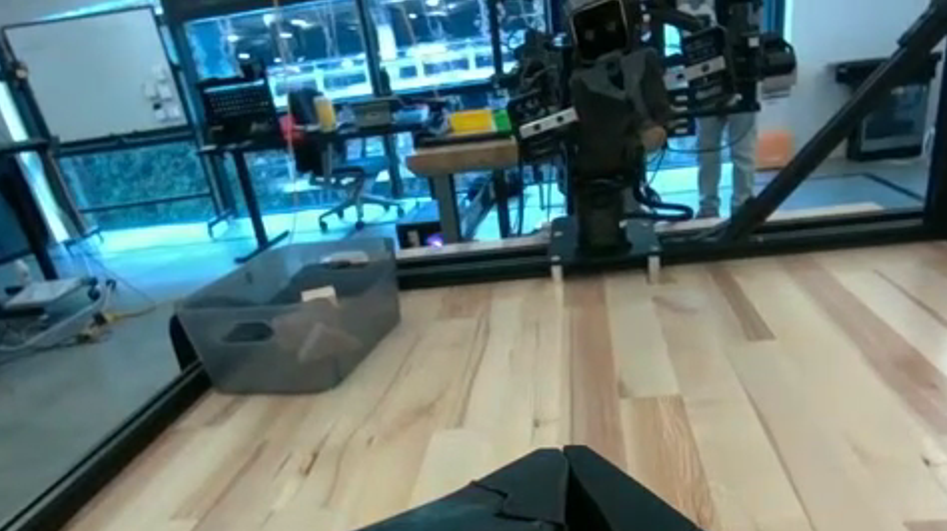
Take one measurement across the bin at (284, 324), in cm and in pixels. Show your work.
Physical span ≈ 19.9 cm
Edges: (186, 332), (398, 308)
Apparent span = sqrt((398 - 186)^2 + (332 - 308)^2) = 213 px
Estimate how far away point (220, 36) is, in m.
4.010
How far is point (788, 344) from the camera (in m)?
0.517
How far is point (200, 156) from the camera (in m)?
4.258
